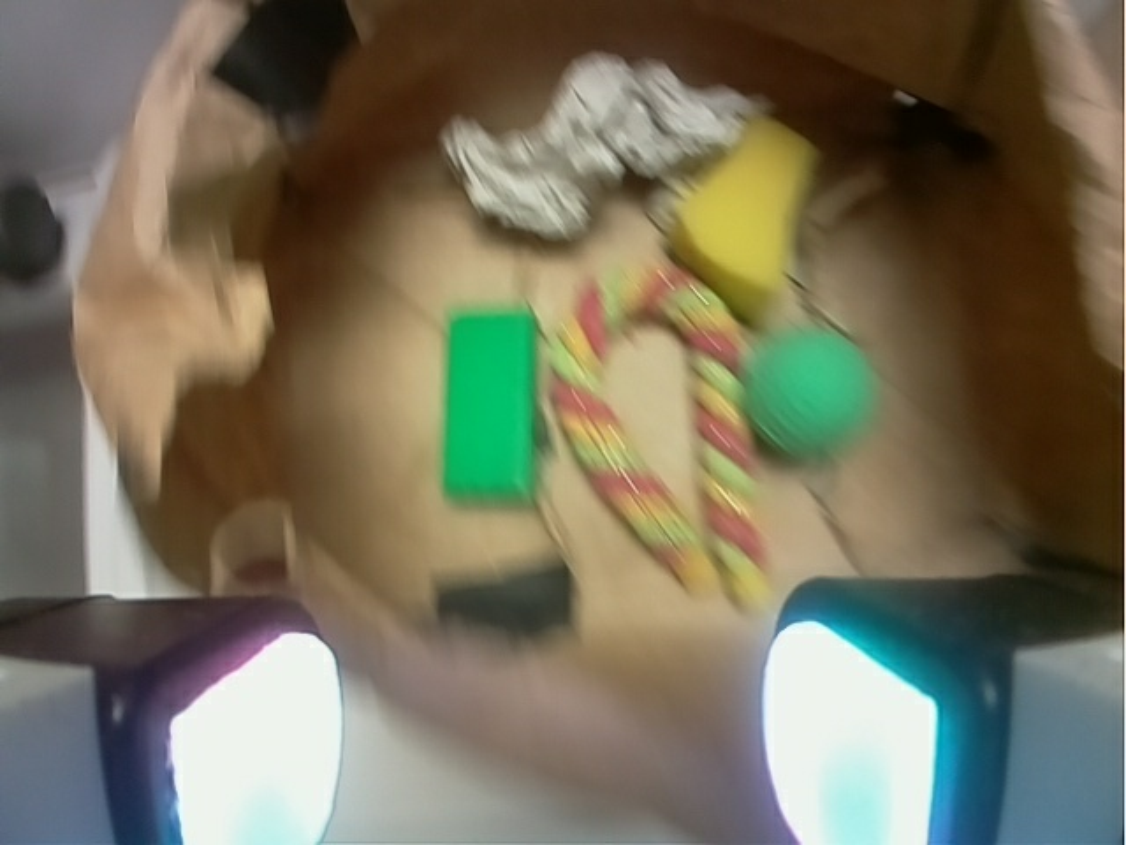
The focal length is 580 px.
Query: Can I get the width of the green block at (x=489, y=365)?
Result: 2.9 centimetres
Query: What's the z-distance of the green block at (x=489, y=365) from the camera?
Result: 19.1 centimetres
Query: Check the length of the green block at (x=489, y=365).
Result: 6.3 centimetres
